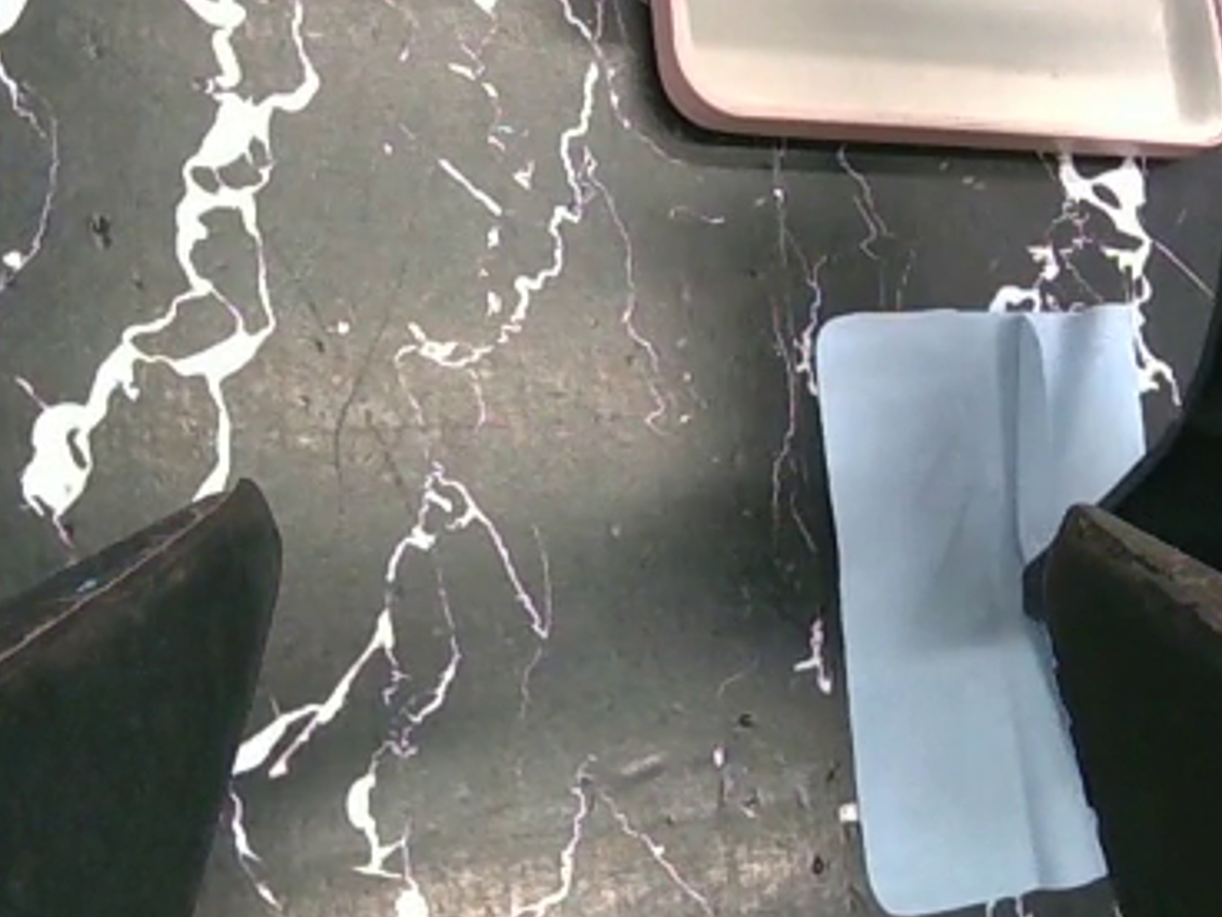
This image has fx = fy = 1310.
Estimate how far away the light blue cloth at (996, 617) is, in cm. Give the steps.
True size ≈ 13.5 cm
Edges: (973, 313), (1018, 892)
Size in the image = sqrt((1018 - 973)^2 + (892 - 313)^2) = 581 px
Distance from the camera = focal length * true size / size in the image = 1310 * 13.5 / 581 = 30.4 cm
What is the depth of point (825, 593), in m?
0.291
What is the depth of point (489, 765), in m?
0.257
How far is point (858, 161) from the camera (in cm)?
31.5
